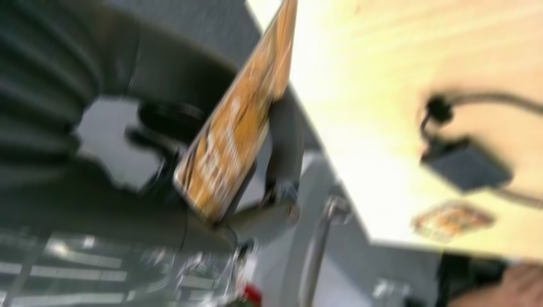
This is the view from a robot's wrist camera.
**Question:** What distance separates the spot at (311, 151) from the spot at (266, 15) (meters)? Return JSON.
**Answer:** {"result_m": 1.44}

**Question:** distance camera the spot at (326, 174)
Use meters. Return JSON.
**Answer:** {"result_m": 1.66}

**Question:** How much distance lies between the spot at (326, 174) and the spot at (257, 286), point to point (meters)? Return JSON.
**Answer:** {"result_m": 0.75}

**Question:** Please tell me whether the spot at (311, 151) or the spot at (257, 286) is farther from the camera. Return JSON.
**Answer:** {"result": "spot at (311, 151)"}

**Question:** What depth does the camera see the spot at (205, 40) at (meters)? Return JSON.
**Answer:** {"result_m": 1.21}

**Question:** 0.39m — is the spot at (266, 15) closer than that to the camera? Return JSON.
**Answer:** {"result": true}

